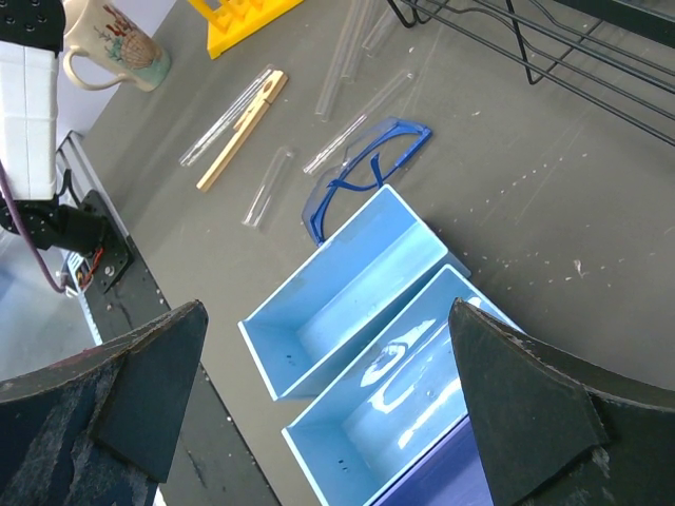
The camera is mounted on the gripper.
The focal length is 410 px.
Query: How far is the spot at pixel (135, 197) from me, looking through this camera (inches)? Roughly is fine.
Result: 24 in.
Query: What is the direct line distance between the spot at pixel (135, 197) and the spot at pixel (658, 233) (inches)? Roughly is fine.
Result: 25 in.
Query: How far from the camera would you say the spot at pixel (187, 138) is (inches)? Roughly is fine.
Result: 23 in.
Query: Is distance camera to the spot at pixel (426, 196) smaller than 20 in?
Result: Yes.
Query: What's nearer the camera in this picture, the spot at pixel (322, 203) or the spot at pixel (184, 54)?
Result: The spot at pixel (322, 203).
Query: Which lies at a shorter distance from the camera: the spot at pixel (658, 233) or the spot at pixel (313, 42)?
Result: The spot at pixel (658, 233).
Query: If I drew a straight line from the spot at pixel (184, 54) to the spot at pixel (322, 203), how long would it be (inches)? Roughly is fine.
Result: 17 in.
